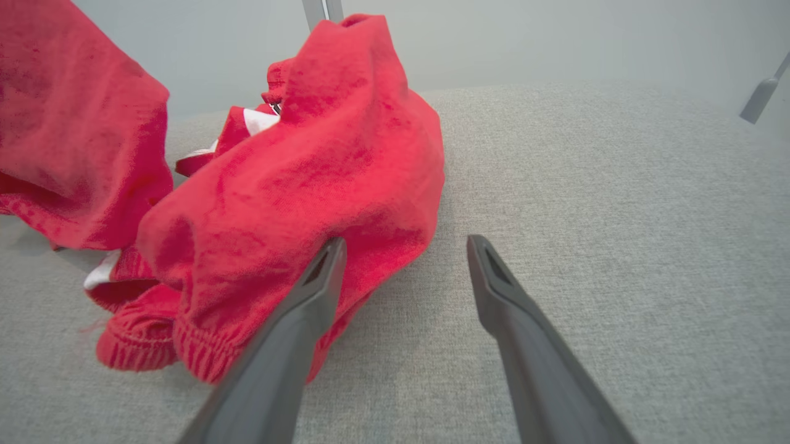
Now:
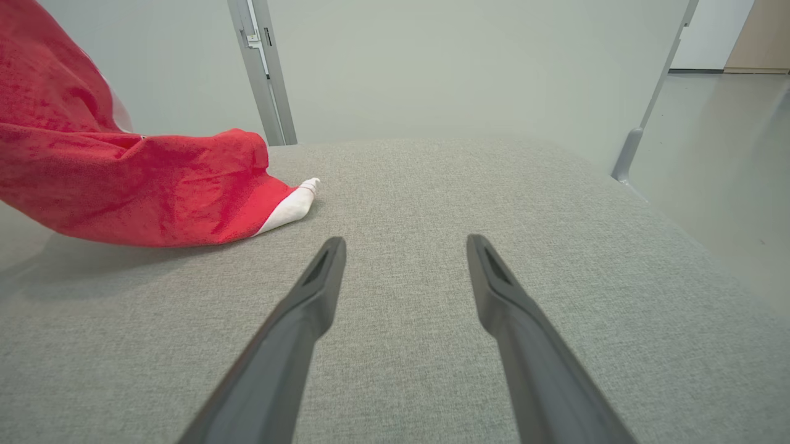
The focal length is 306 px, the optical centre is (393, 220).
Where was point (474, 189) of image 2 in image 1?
[601, 146]
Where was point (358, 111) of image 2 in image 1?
[426, 60]
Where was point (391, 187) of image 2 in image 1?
[489, 143]
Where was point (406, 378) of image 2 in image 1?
hidden
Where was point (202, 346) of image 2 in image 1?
hidden
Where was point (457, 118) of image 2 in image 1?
[542, 65]
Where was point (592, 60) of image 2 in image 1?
out of view
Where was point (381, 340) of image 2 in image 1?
hidden
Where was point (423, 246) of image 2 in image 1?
[546, 222]
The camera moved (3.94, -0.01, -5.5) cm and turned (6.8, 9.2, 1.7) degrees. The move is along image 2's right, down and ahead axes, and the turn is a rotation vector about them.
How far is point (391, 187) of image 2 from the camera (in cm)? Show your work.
In image 1: (489, 143)
Lens distortion: small
Corrected for the turn = (489, 143) rotated by (-6.8, -9.2, -1.7) degrees = (434, 181)
Parallax in x = 434 - 391 = 43 px
Pixels from centre = 434 - 393 = 41 px
Depth = (focal length · move right - pixels from centre · move ahead) / parallax = (306 · 3.94 - 41 · (-5.5)) / 43 = (1205.64 - (-225.5)) / 43 = 1431.14 / 43 = 33.3 cm
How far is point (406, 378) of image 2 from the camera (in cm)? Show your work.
In image 1: hidden, so can't triangulate
Depth ≈ 17.5 cm
